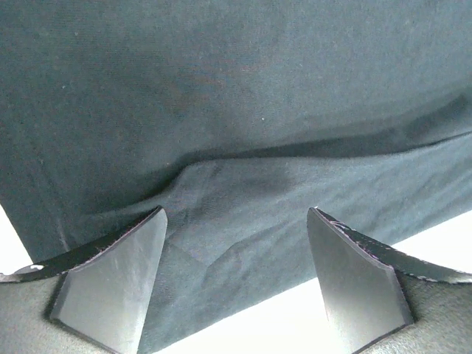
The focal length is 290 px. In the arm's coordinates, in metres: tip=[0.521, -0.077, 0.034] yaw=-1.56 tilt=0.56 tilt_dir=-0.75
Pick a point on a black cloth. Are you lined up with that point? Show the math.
Black cloth: pixel (241, 114)
Going straight down, the gripper lands at: (220, 212)
Offset right in the image ≈ 0.013 m
Offset up in the image ≈ 0.051 m
Image right, in the arm's axes = (cos(yaw), sin(yaw)) = (cos(-1.56), sin(-1.56)) = (0.011, -1.000)
Image up, in the arm's axes = (-sin(yaw), cos(yaw)) = (1.000, 0.011)
Move = offset right × image right + offset up × image up = 0.013 × (0.011, -1.000) + 0.051 × (1.000, 0.011) = (0.051, -0.012) m
New position = tip + move = (0.521, -0.077) + (0.051, -0.012) = (0.572, -0.089) m
Distance to move = √(0.051² + (-0.012)²) = 0.052 m
Lined up (within 0.02 m)? 0.052 ≥ 0.02, so no
